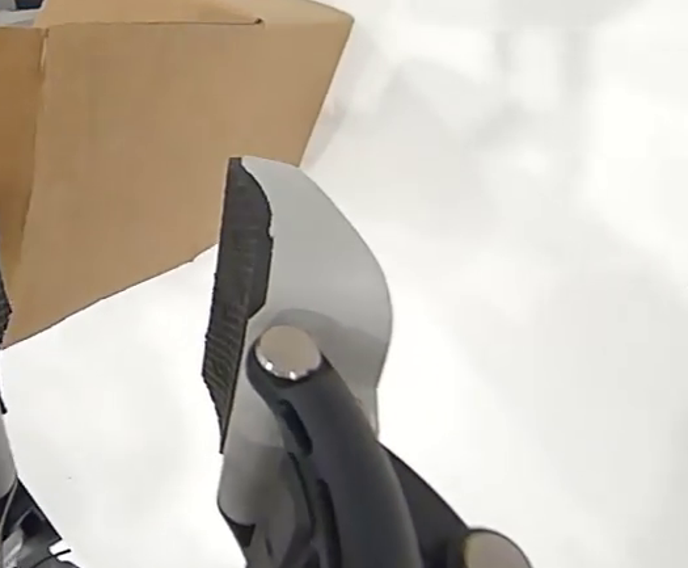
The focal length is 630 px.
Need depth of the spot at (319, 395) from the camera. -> approximately 0.086 m
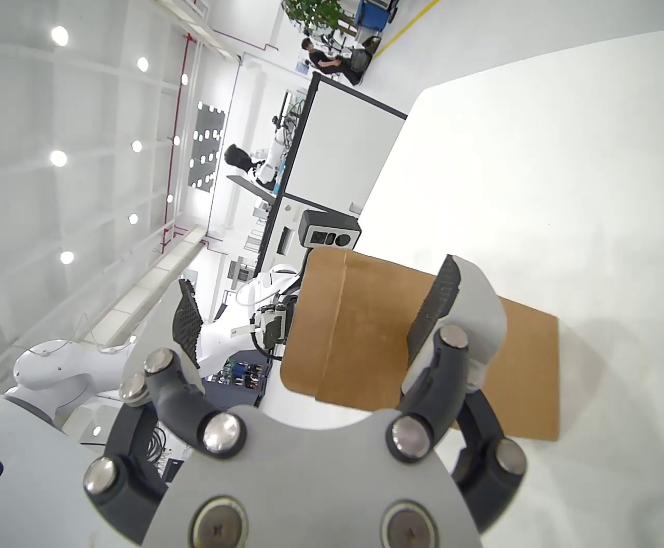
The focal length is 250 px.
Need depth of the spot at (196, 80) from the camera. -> approximately 5.355 m
